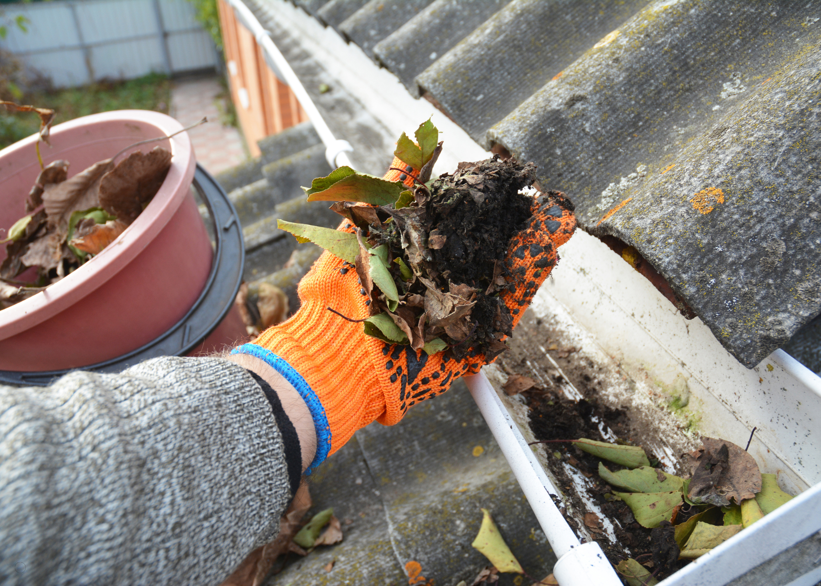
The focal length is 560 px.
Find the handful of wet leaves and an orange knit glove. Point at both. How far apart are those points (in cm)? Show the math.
Handful of wet leaves: pixel (429, 245), depth: about 32.0 cm
Orange knit glove: pixel (379, 366), depth: about 34.8 cm
Difference in the image plane: about 7.8 cm
Depth difference = 34.8 - 32.0 = 2.8 cm
Total distance = sqrt(difference in the image plane^2 + depth difference^2) = sqrt(7.8^2 + 2.8^2) = 8.3 cm
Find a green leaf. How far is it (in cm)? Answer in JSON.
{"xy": [354, 188], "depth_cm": 35.3}
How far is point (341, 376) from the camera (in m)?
0.36
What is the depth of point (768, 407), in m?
0.31
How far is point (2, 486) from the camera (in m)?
0.21
